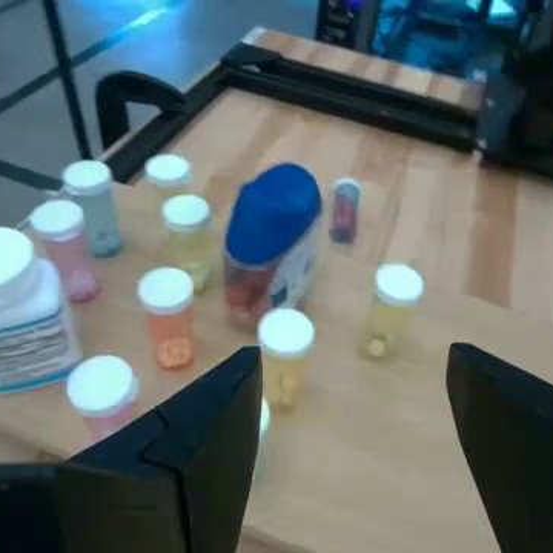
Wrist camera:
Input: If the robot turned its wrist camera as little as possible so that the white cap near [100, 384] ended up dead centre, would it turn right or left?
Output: left
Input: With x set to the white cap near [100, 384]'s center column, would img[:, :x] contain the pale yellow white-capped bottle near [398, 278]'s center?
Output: no
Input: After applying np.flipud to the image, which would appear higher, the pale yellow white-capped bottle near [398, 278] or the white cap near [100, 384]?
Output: the white cap
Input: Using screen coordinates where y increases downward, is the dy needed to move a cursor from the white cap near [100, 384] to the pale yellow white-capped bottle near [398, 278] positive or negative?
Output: negative
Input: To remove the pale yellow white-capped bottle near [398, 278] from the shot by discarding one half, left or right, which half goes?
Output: right
